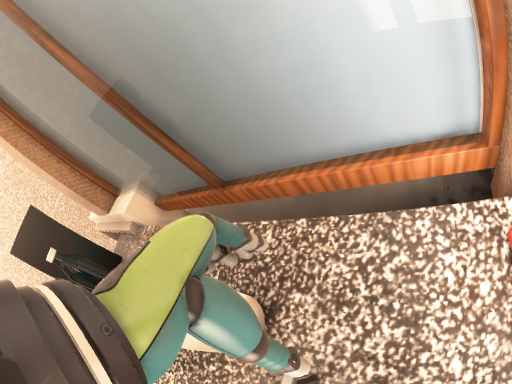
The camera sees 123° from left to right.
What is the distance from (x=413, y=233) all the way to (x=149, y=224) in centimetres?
70.6

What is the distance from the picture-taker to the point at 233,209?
0.70 m

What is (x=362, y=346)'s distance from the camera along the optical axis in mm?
199

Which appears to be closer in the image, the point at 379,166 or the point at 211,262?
the point at 211,262

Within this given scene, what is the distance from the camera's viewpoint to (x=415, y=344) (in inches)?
6.52

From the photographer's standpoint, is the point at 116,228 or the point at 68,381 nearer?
the point at 68,381

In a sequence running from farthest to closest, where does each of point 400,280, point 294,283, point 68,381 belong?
point 294,283 > point 400,280 > point 68,381

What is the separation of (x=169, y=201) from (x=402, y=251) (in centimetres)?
60.0

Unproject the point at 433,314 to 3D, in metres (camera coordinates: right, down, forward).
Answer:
(0.180, 0.124, 0.171)

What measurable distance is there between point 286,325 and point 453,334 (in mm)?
199

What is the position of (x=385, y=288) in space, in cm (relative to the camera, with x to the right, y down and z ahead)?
(14.3, 10.6, 22.0)

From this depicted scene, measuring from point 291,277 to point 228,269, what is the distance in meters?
0.12

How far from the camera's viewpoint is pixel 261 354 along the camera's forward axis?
0.329 feet

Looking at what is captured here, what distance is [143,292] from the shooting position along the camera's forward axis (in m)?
0.07

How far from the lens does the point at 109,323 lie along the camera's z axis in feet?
0.18

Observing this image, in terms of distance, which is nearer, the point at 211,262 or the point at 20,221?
the point at 211,262

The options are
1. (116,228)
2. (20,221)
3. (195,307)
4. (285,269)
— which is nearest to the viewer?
(195,307)

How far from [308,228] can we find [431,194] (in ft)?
0.95

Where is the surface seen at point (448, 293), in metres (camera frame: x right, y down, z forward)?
(0.197, 0.104, 0.171)

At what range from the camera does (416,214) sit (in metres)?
0.24

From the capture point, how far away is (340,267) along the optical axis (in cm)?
26.9

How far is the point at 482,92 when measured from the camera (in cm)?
18.4

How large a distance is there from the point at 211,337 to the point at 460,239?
0.26 m
